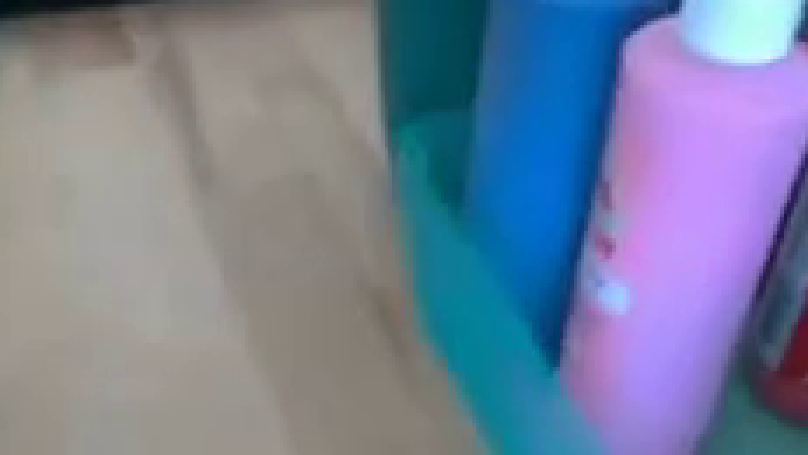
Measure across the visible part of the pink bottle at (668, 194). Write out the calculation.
True span: about 4.6 cm
Opposite edges: (602, 172), (774, 230)
Span in pixels = sqrt((774 - 602)^2 + (230 - 172)^2) = 182 px
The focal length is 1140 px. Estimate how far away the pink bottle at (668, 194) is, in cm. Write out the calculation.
Depth = focal length * true span / span in pixels = 1140 * 4.6 / 182 = 28.8 cm
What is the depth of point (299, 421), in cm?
37.2
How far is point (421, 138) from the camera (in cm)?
37.6
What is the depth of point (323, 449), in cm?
36.5
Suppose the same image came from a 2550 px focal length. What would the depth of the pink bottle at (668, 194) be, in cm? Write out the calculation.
Depth = focal length * true span / span in pixels = 2550 * 4.6 / 182 = 64.5 cm
